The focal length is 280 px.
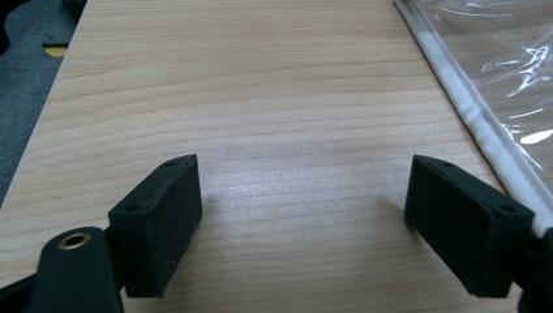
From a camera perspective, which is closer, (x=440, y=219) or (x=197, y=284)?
(x=440, y=219)

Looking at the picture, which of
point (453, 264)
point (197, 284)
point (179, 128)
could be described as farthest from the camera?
point (179, 128)

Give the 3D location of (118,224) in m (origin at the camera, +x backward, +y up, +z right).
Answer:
(-0.066, -0.016, -0.037)

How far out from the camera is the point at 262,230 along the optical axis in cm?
13.7

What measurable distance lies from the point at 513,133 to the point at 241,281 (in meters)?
0.183

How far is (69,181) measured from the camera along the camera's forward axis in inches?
5.65

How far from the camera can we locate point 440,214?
89 mm

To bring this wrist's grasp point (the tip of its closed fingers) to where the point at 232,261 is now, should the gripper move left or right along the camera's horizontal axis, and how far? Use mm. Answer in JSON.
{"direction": "left", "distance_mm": 30}

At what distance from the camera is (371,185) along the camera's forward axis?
0.502 ft

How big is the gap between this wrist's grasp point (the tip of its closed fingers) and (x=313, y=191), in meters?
0.038

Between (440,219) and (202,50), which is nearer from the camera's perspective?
(440,219)

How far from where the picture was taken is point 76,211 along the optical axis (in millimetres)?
136

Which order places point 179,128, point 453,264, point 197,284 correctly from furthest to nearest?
point 179,128 → point 197,284 → point 453,264

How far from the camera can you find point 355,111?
18.0 centimetres

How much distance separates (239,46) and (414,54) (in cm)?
13.2

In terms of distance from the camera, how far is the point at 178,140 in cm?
15.9

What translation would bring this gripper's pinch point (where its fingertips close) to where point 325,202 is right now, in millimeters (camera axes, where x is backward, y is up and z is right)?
(-32, -16, 15)

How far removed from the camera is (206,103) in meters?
0.173

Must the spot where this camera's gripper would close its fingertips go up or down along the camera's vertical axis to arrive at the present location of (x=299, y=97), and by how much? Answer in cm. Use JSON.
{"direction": "up", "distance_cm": 4.6}

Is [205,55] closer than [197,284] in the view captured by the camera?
No

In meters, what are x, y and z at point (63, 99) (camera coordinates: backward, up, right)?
(-0.170, 0.035, -0.130)

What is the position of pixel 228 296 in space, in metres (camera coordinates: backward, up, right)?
(-0.121, -0.060, -0.020)

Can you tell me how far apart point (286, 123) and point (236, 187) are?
1.98 inches

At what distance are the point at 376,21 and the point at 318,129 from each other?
0.131m

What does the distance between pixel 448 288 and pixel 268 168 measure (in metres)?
0.098

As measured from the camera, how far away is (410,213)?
0.116 metres

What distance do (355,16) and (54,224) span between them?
0.826 ft
